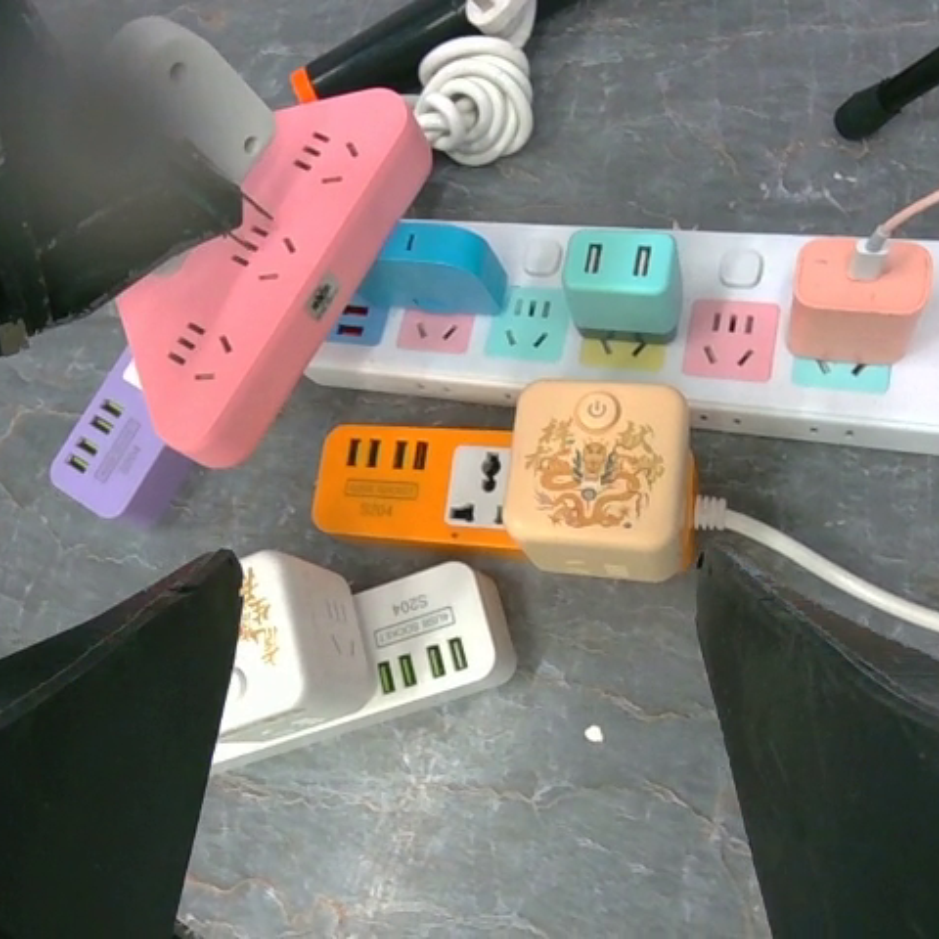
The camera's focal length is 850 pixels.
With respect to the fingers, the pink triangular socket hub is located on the left.
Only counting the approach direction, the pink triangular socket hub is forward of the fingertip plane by 0.150 metres.
